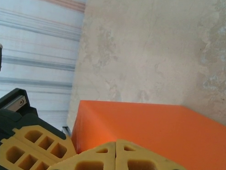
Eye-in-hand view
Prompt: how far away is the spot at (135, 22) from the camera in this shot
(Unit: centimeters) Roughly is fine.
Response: 36 centimeters

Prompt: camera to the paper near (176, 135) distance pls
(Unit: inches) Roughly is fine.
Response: 6 inches

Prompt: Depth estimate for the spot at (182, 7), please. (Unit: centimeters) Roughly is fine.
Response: 26 centimeters

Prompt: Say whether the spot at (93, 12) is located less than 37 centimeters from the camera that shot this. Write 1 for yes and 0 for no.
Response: 0

